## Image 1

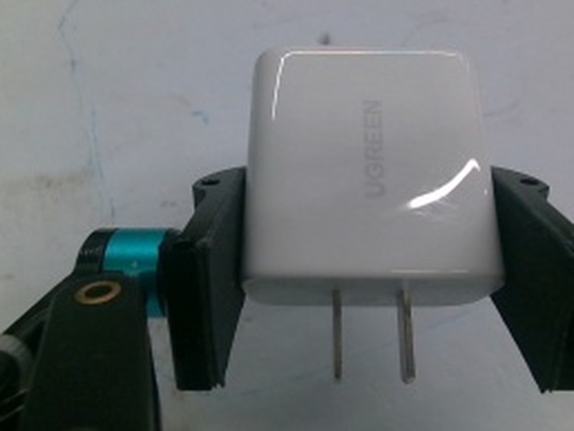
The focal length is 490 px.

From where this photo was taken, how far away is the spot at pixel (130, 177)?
Approximately 0.155 m.
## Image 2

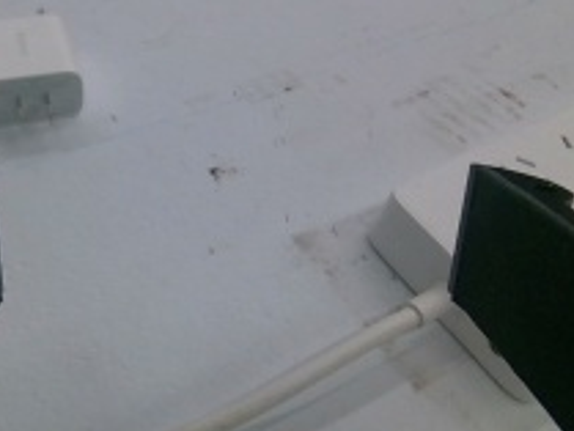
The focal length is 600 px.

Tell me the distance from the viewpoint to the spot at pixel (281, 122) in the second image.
Approximately 0.300 m.
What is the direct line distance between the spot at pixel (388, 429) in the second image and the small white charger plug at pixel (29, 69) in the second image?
Approximately 0.202 m.
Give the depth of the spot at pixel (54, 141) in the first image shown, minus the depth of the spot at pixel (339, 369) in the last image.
-0.049 m.
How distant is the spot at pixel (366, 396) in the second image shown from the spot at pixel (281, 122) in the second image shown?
Approximately 0.140 m.
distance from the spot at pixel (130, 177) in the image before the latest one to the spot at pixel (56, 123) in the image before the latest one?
Approximately 0.034 m.
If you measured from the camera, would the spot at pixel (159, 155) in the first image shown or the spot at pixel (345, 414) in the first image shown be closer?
The spot at pixel (345, 414) in the first image shown.
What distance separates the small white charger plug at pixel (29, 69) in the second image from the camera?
Approximately 0.245 m.
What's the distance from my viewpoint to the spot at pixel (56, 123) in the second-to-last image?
Approximately 0.164 m.
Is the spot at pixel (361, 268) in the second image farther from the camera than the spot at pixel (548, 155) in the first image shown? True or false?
True.
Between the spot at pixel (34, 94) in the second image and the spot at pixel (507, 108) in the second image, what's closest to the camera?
The spot at pixel (34, 94) in the second image.
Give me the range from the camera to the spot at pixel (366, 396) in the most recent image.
Approximately 0.217 m.
